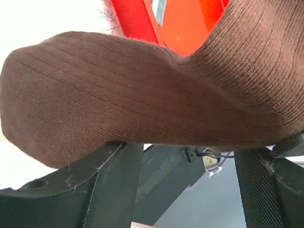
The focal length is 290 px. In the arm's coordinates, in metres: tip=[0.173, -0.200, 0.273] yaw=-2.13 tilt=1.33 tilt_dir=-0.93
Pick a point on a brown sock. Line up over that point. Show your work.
Brown sock: at (180, 87)
Going straight down, the gripper lands at: (186, 131)
Error right in the image: about -0.043 m
Error up in the image: about 0.008 m
Image right, in the arm's axes = (cos(yaw), sin(yaw)) = (cos(-2.13), sin(-2.13)) = (-0.531, -0.848)
Image up, in the arm's axes = (-sin(yaw), cos(yaw)) = (0.848, -0.531)
Move = error right * image right + error up * image up = -0.043 * (-0.531, -0.848) + 0.008 * (0.848, -0.531) = (0.030, 0.032) m
Target = tip + move = (0.173, -0.200) + (0.030, 0.032) = (0.203, -0.168) m
Length of the move = sqrt(0.030^2 + 0.032^2) = 0.044 m
Lined up already (within 0.02 m)? 0.044 >= 0.02, so no
